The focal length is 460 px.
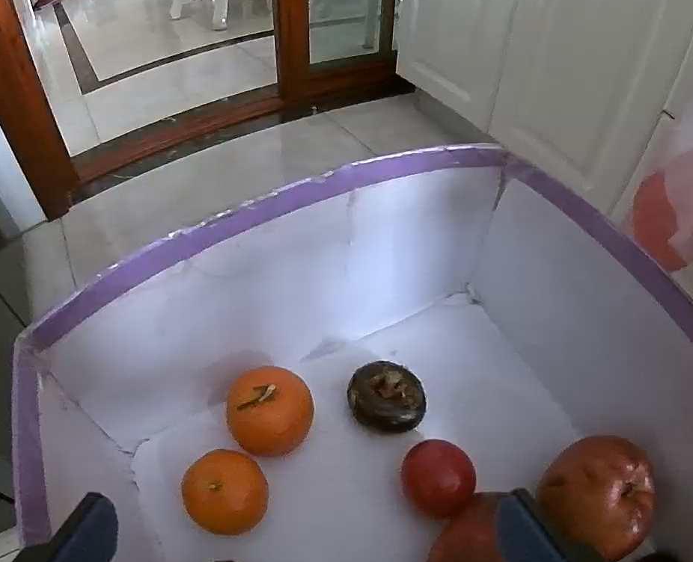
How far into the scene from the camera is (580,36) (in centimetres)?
73.7

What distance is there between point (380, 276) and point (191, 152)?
1099mm

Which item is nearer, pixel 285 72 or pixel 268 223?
pixel 268 223

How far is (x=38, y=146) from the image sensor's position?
919 millimetres

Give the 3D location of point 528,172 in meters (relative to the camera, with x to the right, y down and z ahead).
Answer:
(0.090, -0.057, 0.214)

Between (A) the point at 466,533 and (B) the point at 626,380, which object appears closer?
(A) the point at 466,533

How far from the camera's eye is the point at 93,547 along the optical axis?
7.7cm

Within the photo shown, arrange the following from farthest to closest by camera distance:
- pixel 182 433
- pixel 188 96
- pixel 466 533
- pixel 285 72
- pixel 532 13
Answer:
pixel 188 96 → pixel 285 72 → pixel 532 13 → pixel 182 433 → pixel 466 533

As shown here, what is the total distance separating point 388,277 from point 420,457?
97mm

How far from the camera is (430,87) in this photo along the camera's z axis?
4.011 ft

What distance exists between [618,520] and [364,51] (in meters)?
1.52

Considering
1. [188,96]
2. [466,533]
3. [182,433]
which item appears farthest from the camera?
[188,96]

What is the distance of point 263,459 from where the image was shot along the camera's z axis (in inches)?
8.69

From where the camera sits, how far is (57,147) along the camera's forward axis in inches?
38.57

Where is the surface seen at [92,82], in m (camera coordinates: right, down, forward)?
(-0.992, -0.865, 1.562)

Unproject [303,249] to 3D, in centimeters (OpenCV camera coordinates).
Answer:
(-1.9, -1.4, 20.9)

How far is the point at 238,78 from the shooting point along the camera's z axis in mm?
1495

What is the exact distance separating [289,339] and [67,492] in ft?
0.46

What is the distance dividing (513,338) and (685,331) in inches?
4.74

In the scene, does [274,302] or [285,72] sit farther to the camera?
[285,72]

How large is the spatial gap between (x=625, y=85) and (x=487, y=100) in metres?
0.40

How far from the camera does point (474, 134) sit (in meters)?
1.20

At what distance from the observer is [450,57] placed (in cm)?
109.8
